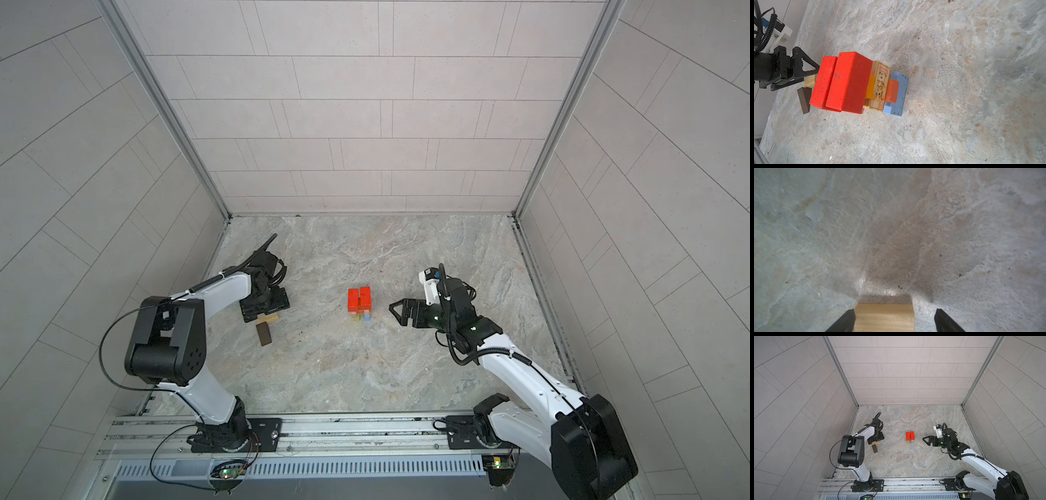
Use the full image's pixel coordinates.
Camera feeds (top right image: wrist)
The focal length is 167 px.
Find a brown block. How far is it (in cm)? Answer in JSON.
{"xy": [804, 100], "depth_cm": 44.3}
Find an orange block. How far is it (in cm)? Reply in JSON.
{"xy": [893, 91], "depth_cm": 23.4}
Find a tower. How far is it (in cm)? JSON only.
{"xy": [854, 83], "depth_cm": 17.8}
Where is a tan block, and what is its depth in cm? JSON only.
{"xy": [880, 83], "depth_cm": 22.2}
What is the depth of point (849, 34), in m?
0.415
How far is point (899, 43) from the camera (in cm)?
30.4
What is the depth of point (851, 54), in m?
0.180
